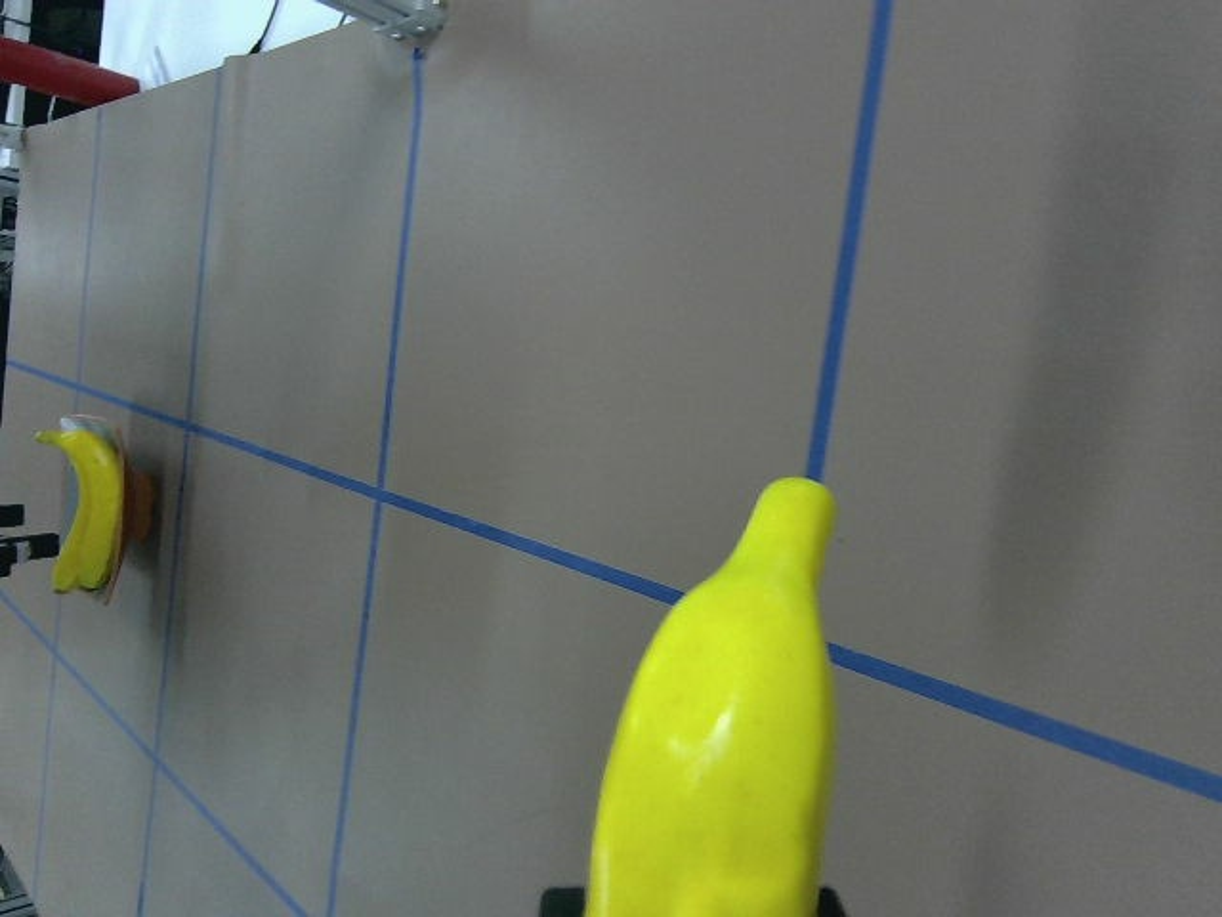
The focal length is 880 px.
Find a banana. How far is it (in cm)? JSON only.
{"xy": [718, 765], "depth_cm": 10.8}
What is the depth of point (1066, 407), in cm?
37.4
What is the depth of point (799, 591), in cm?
13.6
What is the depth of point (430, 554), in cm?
67.4
